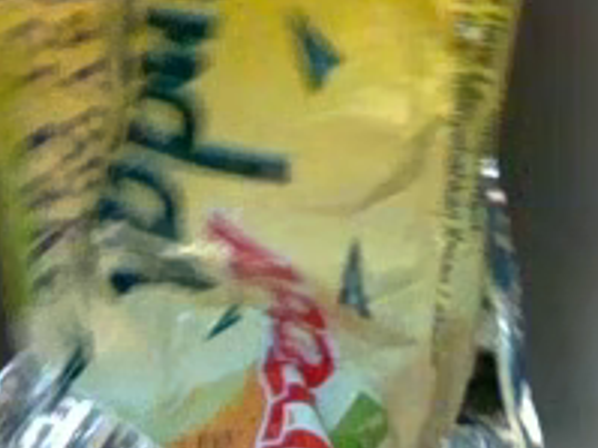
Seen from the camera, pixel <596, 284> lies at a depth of 10 cm.
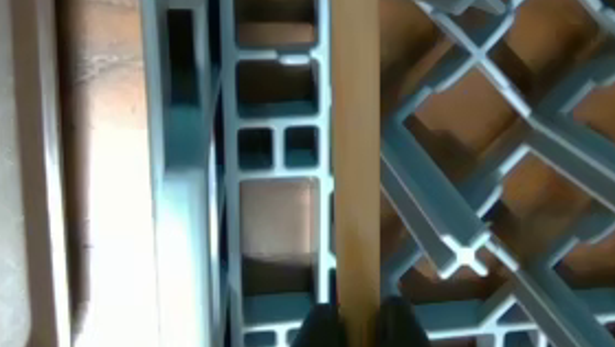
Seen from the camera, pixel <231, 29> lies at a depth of 20 cm.
